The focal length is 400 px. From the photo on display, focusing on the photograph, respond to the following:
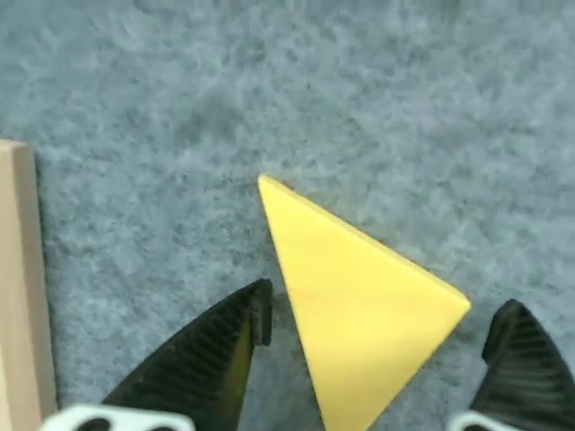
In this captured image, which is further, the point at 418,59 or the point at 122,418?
the point at 418,59

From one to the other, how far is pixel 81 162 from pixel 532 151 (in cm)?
11.9

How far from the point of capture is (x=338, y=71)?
101 millimetres

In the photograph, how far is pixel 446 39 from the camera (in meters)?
0.098

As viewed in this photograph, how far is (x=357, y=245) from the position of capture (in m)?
0.102

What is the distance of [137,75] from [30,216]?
48mm

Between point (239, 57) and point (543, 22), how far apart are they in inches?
2.91

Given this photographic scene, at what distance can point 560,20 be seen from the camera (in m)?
0.097

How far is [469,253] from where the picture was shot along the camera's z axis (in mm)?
116

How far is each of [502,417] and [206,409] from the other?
5.5 cm

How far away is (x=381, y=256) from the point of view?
0.337 ft

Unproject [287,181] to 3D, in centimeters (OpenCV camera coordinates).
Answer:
(-0.3, -0.9, 11.0)

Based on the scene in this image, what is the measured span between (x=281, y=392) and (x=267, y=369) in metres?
0.010

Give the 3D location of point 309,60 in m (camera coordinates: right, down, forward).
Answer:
(0.003, -0.038, 0.100)

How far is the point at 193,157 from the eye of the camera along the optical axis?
108 millimetres

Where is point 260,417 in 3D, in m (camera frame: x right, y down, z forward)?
(-0.012, 0.066, 0.134)

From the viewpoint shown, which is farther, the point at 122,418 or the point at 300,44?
the point at 300,44

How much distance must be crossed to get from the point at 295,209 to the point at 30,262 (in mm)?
75

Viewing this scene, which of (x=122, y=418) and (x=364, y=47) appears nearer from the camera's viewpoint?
(x=122, y=418)

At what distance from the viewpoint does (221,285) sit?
0.119m

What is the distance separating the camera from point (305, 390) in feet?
0.428
